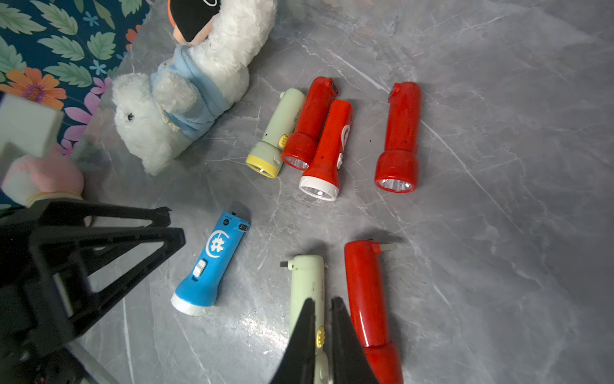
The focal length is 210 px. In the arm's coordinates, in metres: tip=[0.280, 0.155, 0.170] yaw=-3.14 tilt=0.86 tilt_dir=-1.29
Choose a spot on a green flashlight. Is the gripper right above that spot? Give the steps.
Green flashlight: pixel (307, 282)
Spot straight below the gripper: (358, 290)
Offset right in the picture ≈ -0.053 m
Offset up in the picture ≈ 0.005 m
Picture right, in the arm's axes = (cos(yaw), sin(yaw)) = (cos(-3.14), sin(-3.14)) = (-1.000, -0.002)
Picture up, in the arm's axes = (-sin(yaw), cos(yaw)) = (0.002, -1.000)
Move = offset right × picture right + offset up × picture up = -0.053 × (-1.000, -0.002) + 0.005 × (0.002, -1.000) = (0.053, -0.005) m
Target = tip + move = (0.280, 0.155) + (0.053, -0.005) = (0.333, 0.150) m
Length of the move = √(0.053² + (-0.005)²) = 0.053 m
Lined up (within 0.02 m)? 0.053 ≥ 0.02, so no
